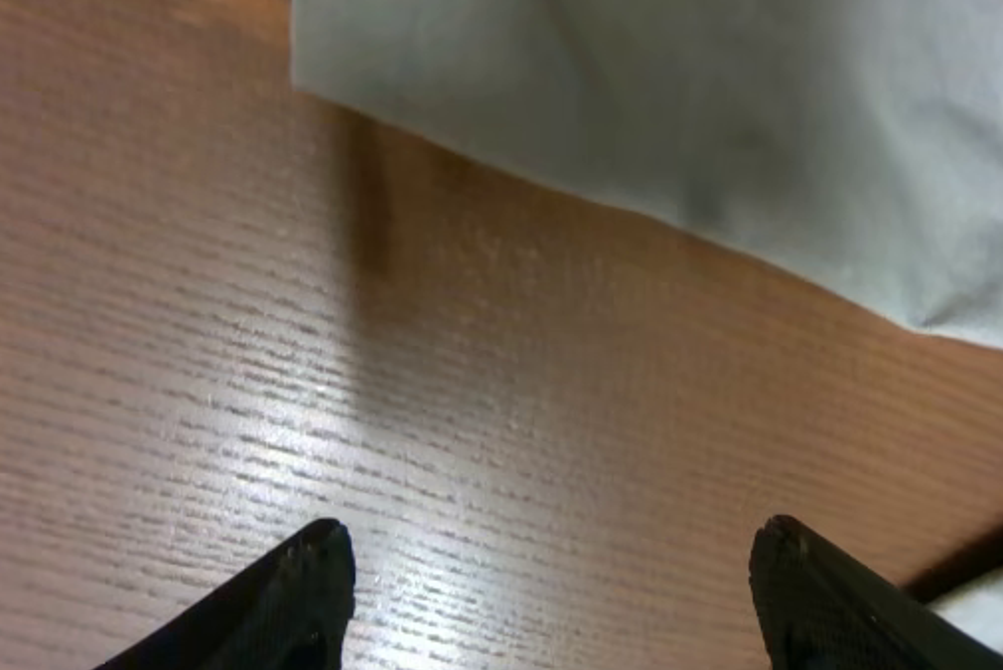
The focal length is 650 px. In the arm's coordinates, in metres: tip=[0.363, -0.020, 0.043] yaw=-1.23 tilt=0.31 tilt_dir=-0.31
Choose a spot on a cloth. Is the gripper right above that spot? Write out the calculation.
Cloth: at (900, 124)
Spot straight below the gripper: (507, 422)
Error right in the picture ≈ 0.091 m
Error up in the picture ≈ 0.068 m
Picture right, in the arm's axes = (cos(yaw), sin(yaw)) = (cos(-1.23), sin(-1.23)) = (0.334, -0.942)
Picture up, in the arm's axes = (-sin(yaw), cos(yaw)) = (0.942, 0.334)
Move = error right * picture right + error up * picture up = 0.091 * (0.334, -0.942) + 0.068 * (0.942, 0.334) = (0.094, -0.063) m
New position = tip + move = (0.363, -0.020) + (0.094, -0.063) = (0.457, -0.083) m
Distance to move = sqrt(0.094^2 + (-0.063)^2) = 0.113 m
Lined up (within 0.02 m)? 0.113 >= 0.02, so no
